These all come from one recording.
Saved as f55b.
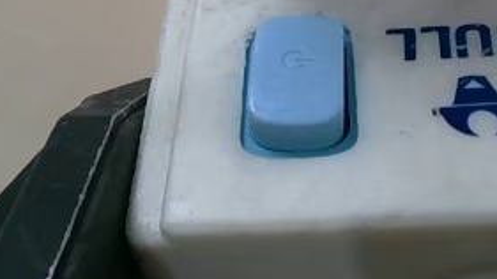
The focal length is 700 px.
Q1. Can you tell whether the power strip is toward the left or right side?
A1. Right

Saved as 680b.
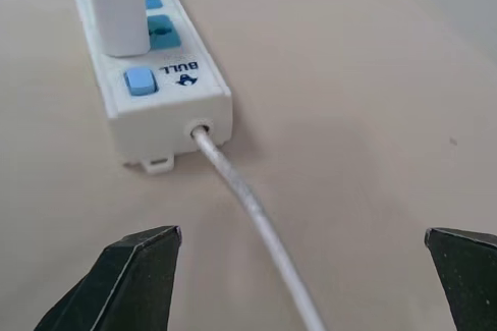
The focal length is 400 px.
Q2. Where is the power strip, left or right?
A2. Left

